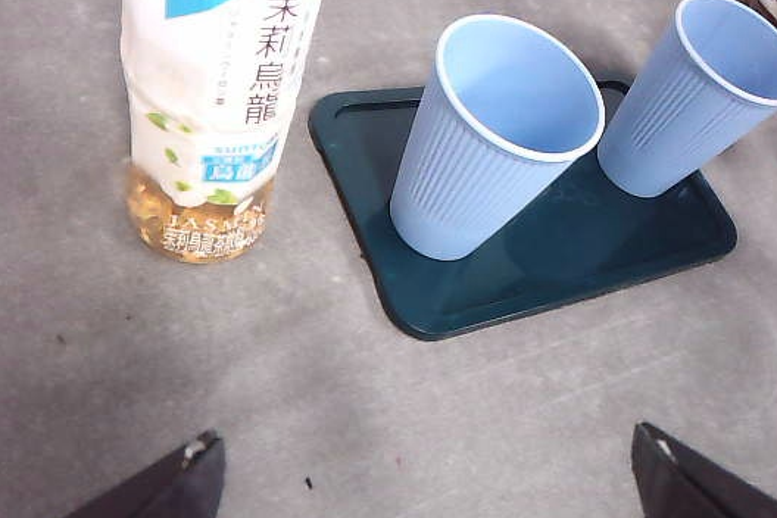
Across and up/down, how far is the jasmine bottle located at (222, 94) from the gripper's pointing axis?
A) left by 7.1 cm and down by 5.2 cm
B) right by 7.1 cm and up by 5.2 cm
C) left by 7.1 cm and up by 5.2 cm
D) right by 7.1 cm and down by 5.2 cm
C)
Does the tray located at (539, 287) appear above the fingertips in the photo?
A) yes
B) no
A)
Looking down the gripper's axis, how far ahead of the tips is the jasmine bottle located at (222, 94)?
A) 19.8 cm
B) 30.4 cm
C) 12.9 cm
C)
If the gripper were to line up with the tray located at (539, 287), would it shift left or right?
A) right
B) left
A)
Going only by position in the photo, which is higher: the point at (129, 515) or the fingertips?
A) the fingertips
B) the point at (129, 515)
A)
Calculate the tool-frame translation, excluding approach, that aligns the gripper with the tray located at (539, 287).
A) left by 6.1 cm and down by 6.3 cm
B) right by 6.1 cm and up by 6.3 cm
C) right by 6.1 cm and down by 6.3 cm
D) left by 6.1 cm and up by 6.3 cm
C)
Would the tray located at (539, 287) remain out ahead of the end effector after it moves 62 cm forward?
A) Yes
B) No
B)
